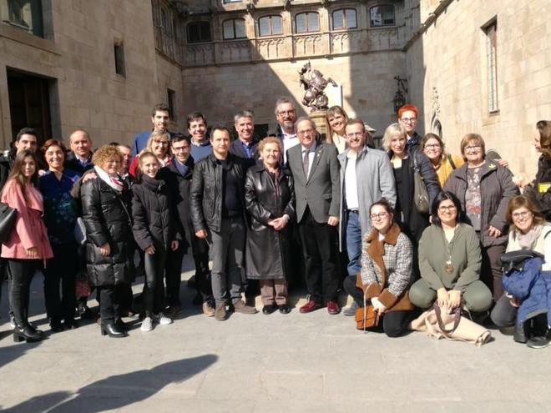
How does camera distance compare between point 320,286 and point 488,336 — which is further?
point 320,286

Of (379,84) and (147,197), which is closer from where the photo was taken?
(147,197)

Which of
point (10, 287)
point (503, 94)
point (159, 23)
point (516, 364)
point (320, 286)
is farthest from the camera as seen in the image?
point (159, 23)

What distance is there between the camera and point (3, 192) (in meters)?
4.29

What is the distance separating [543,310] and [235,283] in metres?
2.76

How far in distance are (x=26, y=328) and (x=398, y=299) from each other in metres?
3.24

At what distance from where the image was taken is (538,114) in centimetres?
1232

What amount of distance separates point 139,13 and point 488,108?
10535 mm

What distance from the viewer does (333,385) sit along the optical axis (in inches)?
134

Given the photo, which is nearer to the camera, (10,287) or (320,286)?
(10,287)

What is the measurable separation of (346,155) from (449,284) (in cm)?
155

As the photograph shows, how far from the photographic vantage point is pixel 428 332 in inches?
170

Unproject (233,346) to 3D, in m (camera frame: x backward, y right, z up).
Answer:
(-4.18, -0.34, -1.14)

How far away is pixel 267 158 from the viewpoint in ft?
16.4

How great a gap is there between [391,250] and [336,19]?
954 inches

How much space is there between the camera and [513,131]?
13854mm

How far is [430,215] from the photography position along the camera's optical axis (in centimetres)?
495

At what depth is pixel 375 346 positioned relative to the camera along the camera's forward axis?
4102mm

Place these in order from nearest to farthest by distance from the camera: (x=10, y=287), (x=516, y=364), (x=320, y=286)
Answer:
1. (x=516, y=364)
2. (x=10, y=287)
3. (x=320, y=286)

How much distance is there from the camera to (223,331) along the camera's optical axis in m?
4.59

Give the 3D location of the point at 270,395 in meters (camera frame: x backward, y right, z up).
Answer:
(-3.27, -0.03, -1.20)

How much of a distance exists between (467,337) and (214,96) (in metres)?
24.2

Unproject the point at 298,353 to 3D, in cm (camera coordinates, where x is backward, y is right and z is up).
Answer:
(-399, 18, -114)
